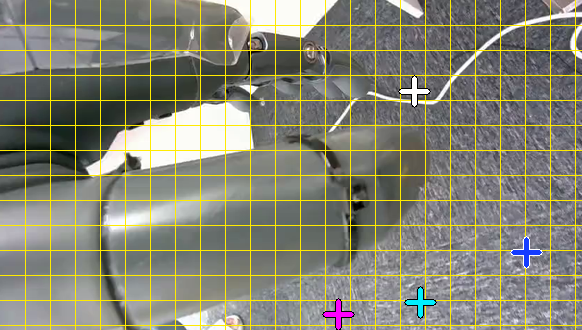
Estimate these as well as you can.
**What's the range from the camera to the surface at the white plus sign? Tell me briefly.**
Somewhere near 69.4 centimetres.

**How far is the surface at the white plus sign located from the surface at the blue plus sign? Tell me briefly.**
Somewhere around 38.4 centimetres.

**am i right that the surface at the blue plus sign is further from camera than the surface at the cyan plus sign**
No.

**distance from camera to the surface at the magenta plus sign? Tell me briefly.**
Around 78.6 centimetres.

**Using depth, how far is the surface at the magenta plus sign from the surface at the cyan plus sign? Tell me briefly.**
24.2 centimetres

